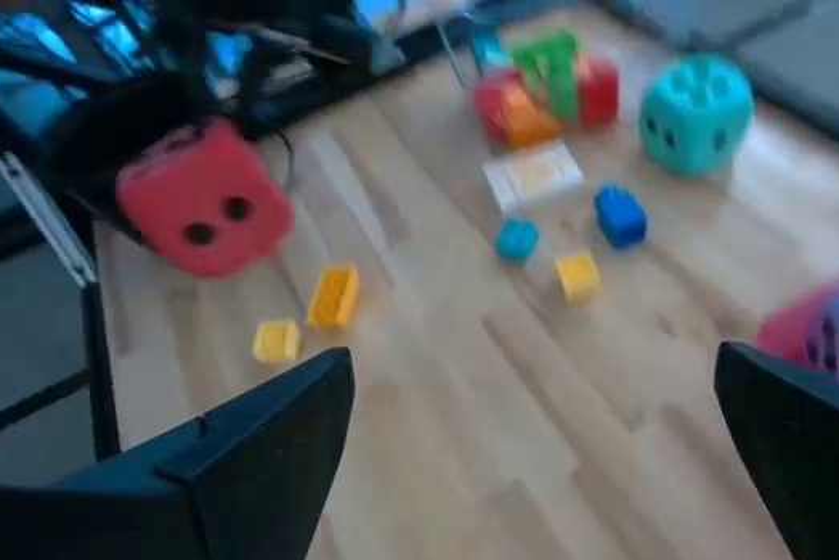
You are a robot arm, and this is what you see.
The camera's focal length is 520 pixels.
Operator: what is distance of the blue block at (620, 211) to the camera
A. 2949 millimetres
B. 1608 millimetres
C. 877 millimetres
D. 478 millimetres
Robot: D. 478 millimetres
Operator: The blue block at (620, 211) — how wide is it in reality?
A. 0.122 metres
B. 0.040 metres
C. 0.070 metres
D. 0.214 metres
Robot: B. 0.040 metres
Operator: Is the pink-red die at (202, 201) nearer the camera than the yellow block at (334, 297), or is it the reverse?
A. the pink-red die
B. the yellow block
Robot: A. the pink-red die
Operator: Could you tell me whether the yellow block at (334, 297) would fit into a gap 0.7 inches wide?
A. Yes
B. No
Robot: B. No
